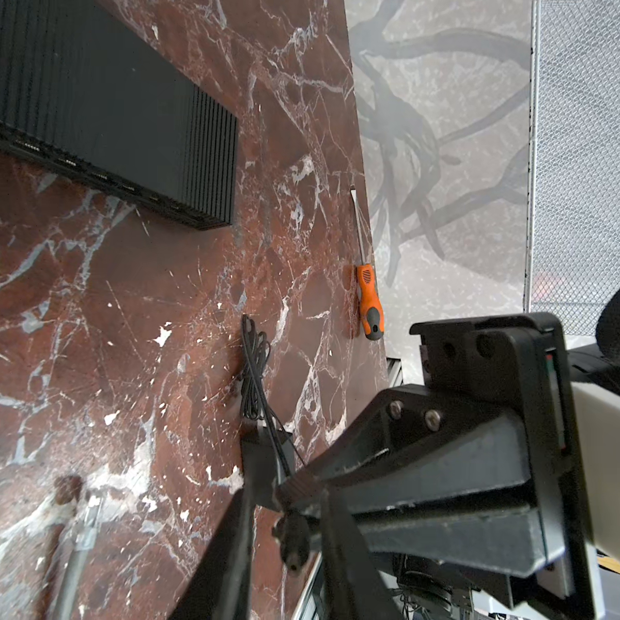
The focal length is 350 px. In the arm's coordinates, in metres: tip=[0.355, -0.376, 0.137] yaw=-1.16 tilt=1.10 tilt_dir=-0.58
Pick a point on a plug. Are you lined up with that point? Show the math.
Plug: pixel (292, 536)
Where the gripper would land if lowered vertically: (50, 437)
Gap right in the image ≈ 0.004 m
Gap up in the image ≈ -0.007 m
Image right, in the arm's axes = (cos(yaw), sin(yaw)) = (cos(-1.16), sin(-1.16)) = (0.399, -0.917)
Image up, in the arm's axes = (-sin(yaw), cos(yaw)) = (0.917, 0.399)
Move = gap right · image right + gap up · image up = 0.004 · (0.399, -0.917) + (-0.007) · (0.917, 0.399) = (-0.005, -0.006) m
Goal = tip + move = (0.355, -0.376) + (-0.005, -0.006) = (0.350, -0.382) m
Distance to move = √((-0.005)² + (-0.006)²) = 0.008 m
Lined up (within 0.02 m)? 0.008 < 0.02, so yes
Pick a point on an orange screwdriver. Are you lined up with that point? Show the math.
Orange screwdriver: pixel (370, 306)
Where the gripper would land if lowered vertically: (50, 437)
Gap right in the image ≈ 0.385 m
Gap up in the image ≈ 0.071 m
Image right, in the arm's axes = (cos(yaw), sin(yaw)) = (cos(-1.16), sin(-1.16)) = (0.399, -0.917)
Image up, in the arm's axes = (-sin(yaw), cos(yaw)) = (0.917, 0.399)
Move = gap right · image right + gap up · image up = 0.385 · (0.399, -0.917) + 0.071 · (0.917, 0.399) = (0.219, -0.325) m
Goal = tip + move = (0.355, -0.376) + (0.219, -0.325) = (0.574, -0.701) m
Distance to move = √(0.219² + (-0.325)²) = 0.392 m
Lined up (within 0.02 m)? 0.392 ≥ 0.02, so no
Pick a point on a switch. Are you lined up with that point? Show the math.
Switch: pixel (83, 107)
Where the gripper would land if lowered vertically: (50, 437)
Gap right in the image ≈ -0.005 m (as if seen from straight overhead; perspective puts the point's pixel right of the landing spot)
Gap up in the image ≈ 0.131 m
Image right, in the arm's axes = (cos(yaw), sin(yaw)) = (cos(-1.16), sin(-1.16)) = (0.399, -0.917)
Image up, in the arm's axes = (-sin(yaw), cos(yaw)) = (0.917, 0.399)
Move = gap right · image right + gap up · image up = -0.005 · (0.399, -0.917) + 0.131 · (0.917, 0.399) = (0.118, 0.057) m
Goal = tip + move = (0.355, -0.376) + (0.118, 0.057) = (0.473, -0.319) m
Distance to move = √(0.118² + 0.057²) = 0.131 m
Lined up (within 0.02 m)? 0.131 ≥ 0.02, so no
